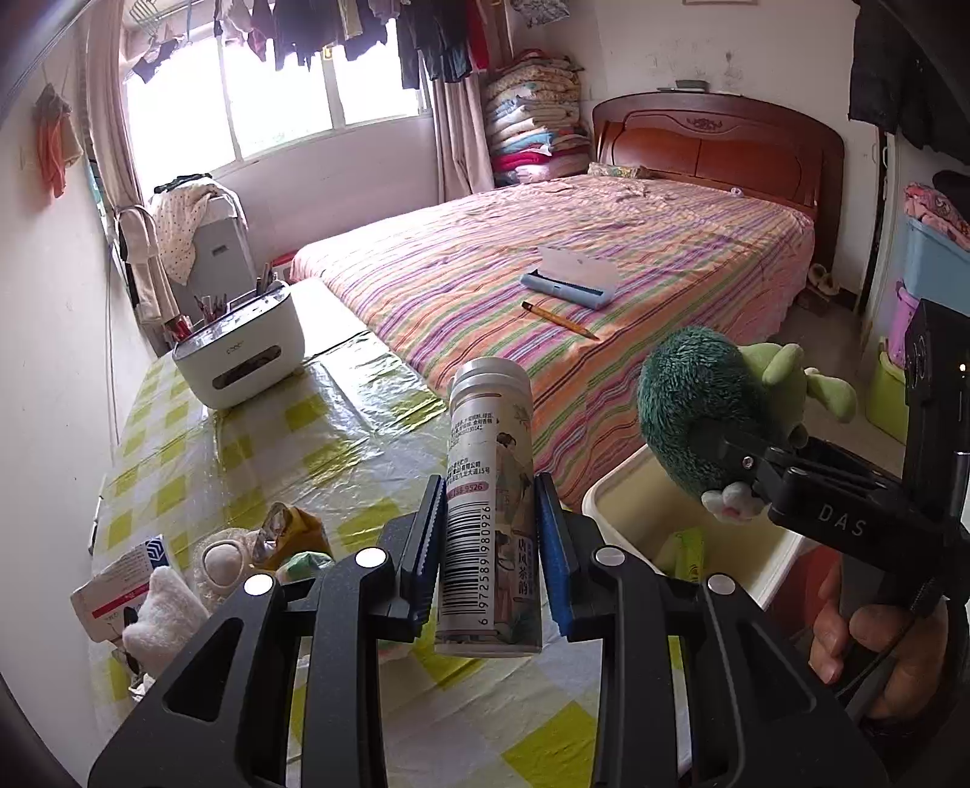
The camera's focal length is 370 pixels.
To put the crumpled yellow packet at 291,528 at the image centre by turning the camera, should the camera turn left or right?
left
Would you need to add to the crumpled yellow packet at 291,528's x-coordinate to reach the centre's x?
yes
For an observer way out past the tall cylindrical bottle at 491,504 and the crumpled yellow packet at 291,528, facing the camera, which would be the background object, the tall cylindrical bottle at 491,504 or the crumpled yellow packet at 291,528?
the tall cylindrical bottle
